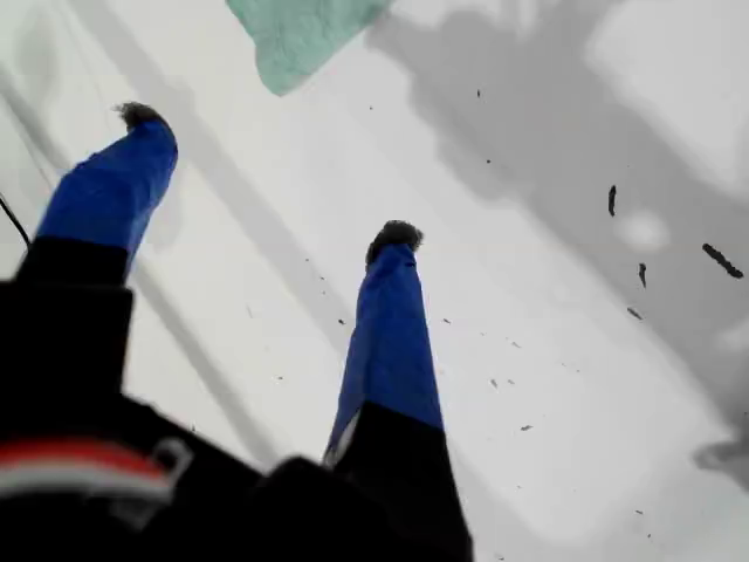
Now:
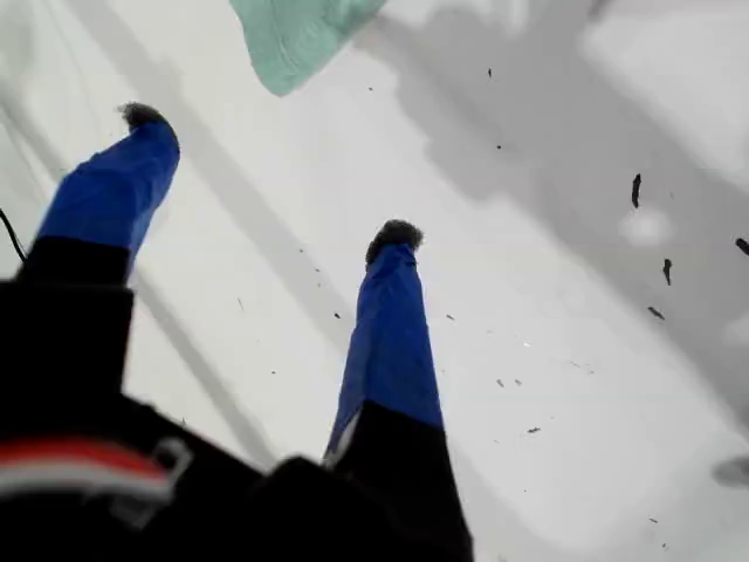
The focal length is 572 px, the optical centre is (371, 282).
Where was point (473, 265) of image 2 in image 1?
[468, 269]
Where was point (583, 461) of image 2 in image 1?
[573, 457]
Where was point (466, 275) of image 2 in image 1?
[461, 279]
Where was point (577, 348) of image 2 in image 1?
[566, 348]
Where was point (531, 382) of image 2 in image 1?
[524, 381]
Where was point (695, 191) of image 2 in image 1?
[670, 200]
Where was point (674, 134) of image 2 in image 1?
[650, 147]
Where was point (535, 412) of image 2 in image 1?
[528, 411]
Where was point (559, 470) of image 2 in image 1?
[551, 466]
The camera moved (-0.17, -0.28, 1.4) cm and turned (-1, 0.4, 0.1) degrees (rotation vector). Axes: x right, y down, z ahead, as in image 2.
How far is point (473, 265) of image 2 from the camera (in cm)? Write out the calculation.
Match in image 1: (468, 269)
Lens distortion: small
Without the rotation = (468, 269) rotated by (1, -0.4, -0.1) degrees = (464, 259)
Parallax in x = 464 - 473 = -9 px, too small to triangulate
Depth by eye ≈ 23.4 cm
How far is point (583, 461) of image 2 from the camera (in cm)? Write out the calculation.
Match in image 1: (573, 457)
Lens distortion: small
Without the rotation = (573, 457) rotated by (1, -0.4, -0.1) degrees = (568, 445)
Parallax in y = 445 - 461 = -16 px
Pixels from centre = 445 - 282 = 163 px
Depth = (focal length * move down - pixels from centre * move ahead) / parallax = (572 * (-0.28) - 163 * 1.4) / (-16) = (-160.16 - 228.2) / (-16) = -388.36 / (-16) = 24.3 cm
